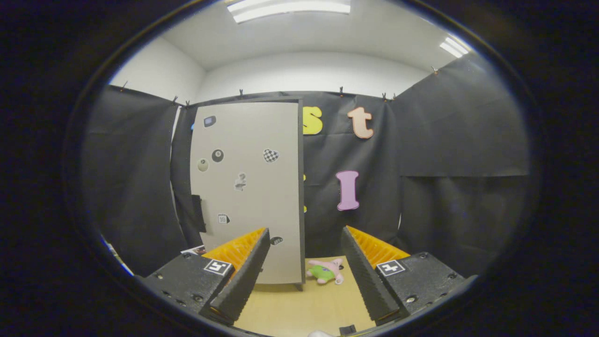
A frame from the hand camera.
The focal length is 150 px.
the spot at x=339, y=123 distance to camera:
974 mm
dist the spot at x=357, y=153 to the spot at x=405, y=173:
388 mm
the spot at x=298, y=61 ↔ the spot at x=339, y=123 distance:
875 mm
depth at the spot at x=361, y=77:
988 mm
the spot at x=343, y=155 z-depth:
965 mm
